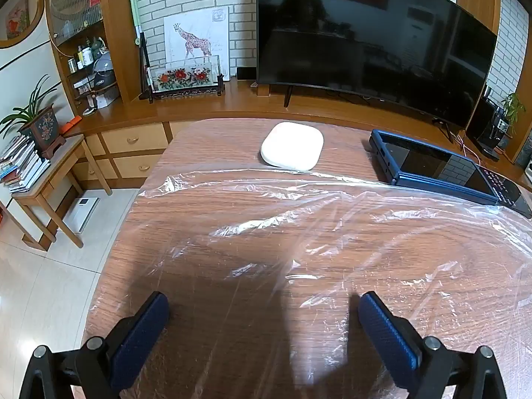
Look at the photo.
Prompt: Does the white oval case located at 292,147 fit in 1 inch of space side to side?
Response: No

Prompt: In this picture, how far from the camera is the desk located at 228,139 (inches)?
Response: 7.8 inches

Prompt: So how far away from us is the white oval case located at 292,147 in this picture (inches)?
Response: 6.5 inches

